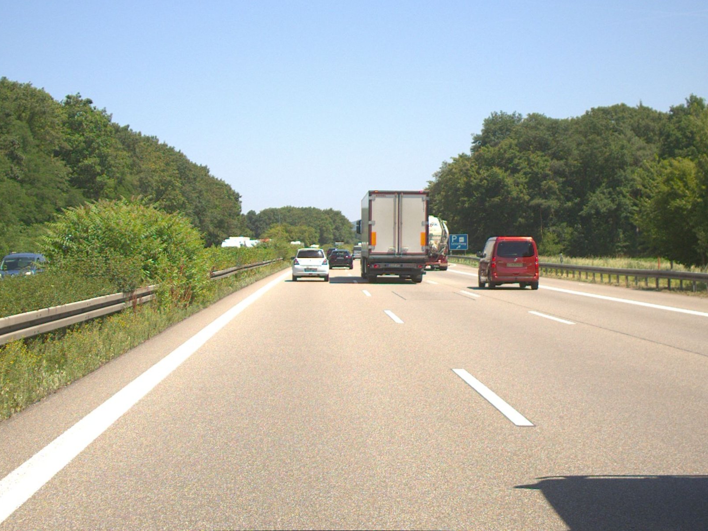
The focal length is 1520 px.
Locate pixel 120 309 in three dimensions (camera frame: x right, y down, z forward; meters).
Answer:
(-3.80, 0.71, 24.55)

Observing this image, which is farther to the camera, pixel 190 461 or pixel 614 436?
pixel 614 436

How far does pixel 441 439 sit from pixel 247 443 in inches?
60.3

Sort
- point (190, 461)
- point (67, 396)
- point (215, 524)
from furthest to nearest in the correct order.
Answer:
point (67, 396) → point (190, 461) → point (215, 524)

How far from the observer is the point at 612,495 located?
9312mm

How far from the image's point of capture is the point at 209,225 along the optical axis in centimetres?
3901

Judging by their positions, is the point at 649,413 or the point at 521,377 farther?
the point at 521,377

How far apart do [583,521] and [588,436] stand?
3.87 meters

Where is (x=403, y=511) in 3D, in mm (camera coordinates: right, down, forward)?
(285, 1407, 8741)

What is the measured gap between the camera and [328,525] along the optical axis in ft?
27.2

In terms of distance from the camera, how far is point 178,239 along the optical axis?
36.0 metres

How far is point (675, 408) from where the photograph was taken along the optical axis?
14.4 metres

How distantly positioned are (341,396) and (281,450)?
395cm

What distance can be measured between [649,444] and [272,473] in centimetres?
335

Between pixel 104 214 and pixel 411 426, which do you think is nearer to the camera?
pixel 411 426

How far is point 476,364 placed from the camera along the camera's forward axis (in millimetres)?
19648

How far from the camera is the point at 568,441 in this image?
1184cm

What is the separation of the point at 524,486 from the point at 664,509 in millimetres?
1079

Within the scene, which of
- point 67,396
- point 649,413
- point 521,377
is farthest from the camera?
point 521,377

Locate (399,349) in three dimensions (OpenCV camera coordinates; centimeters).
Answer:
(66, 122, 2213)

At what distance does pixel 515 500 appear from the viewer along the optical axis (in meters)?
9.03

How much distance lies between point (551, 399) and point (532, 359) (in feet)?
16.7

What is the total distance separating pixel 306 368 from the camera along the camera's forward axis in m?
18.9
